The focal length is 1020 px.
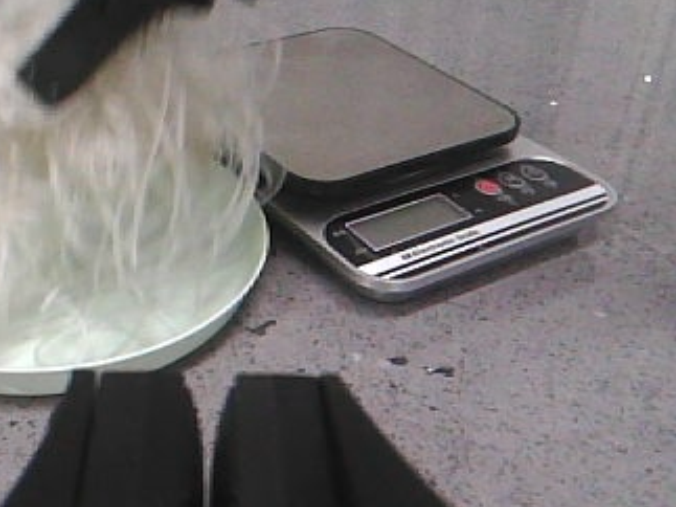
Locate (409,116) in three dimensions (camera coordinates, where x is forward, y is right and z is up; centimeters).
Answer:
(49.4, 3.4, 6.5)

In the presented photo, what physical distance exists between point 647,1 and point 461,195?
382 mm

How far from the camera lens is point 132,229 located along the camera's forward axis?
1.204 ft

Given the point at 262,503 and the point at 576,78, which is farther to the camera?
the point at 576,78

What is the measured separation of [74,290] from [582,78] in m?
0.386

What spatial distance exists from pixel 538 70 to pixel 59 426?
0.585 m

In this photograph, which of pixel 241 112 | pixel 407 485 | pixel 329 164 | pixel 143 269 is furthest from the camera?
pixel 329 164

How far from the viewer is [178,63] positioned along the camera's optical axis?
367 mm

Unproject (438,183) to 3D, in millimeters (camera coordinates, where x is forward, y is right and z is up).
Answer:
(468, 45, 32)

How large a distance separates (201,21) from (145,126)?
0.145 feet

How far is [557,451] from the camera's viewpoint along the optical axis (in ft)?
1.194

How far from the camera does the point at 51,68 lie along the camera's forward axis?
1.070ft

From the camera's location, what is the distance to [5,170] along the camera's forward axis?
34.8cm

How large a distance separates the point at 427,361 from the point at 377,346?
19mm

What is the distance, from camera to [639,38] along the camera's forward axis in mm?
706

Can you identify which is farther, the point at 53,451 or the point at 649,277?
the point at 649,277

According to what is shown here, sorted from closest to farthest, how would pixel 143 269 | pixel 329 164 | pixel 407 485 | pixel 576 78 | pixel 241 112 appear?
pixel 407 485, pixel 143 269, pixel 241 112, pixel 329 164, pixel 576 78

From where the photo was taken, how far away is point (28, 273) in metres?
0.353

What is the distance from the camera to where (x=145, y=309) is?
0.380 metres

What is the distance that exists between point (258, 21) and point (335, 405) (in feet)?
1.980

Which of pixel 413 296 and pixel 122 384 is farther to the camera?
pixel 413 296

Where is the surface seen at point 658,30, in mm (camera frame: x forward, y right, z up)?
(720, 213, 150)

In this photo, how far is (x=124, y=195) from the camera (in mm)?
362
